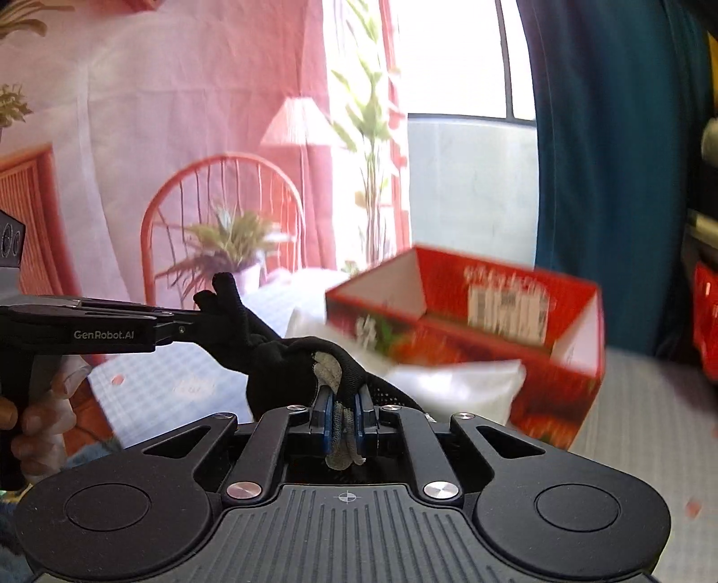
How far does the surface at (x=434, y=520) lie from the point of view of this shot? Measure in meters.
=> Roughly 0.048 m
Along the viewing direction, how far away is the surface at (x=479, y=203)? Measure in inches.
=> Roughly 74.5 in
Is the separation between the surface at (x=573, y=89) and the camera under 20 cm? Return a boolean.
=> False
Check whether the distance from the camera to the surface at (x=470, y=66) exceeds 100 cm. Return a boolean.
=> True
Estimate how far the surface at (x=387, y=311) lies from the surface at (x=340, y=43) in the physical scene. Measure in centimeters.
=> Roughly 82.4 cm
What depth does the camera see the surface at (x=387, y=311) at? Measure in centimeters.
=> Roughly 33.8 cm
